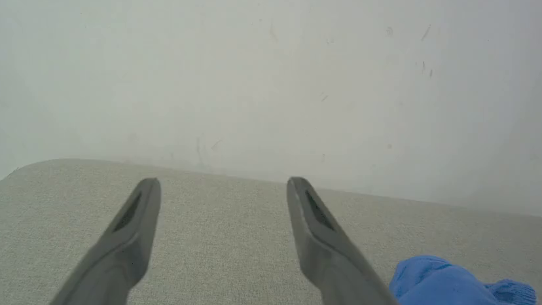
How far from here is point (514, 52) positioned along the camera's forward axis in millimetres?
603

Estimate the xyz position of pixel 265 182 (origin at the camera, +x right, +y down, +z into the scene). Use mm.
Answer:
(-12, 51, 533)

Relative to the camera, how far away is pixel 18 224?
0.36m

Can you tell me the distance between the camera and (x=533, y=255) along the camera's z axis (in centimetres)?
47.3

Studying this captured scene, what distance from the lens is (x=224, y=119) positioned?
64.6cm

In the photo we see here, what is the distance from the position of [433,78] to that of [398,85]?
62 mm

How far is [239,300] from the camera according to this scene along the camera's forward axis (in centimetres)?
31.1

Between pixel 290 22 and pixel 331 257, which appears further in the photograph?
pixel 290 22

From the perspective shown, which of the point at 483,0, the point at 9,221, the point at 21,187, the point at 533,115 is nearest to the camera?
the point at 9,221

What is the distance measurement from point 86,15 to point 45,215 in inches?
14.67

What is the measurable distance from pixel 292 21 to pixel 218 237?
0.39 m

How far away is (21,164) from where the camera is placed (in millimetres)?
681

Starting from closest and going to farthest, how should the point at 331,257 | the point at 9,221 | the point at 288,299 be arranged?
the point at 331,257
the point at 288,299
the point at 9,221

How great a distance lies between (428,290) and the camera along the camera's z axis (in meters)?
0.26

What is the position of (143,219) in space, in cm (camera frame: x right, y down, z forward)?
(-3.3, 1.8, 8.2)

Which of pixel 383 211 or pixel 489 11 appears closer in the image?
pixel 383 211

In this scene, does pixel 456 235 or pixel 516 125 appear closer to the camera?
pixel 456 235

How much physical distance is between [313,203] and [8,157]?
843 mm

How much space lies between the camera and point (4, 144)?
25.78 inches

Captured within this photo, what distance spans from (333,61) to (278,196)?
27.3cm

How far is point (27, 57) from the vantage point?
569 mm

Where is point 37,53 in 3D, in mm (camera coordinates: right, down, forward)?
(-454, -191, 567)

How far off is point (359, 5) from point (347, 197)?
32.5cm
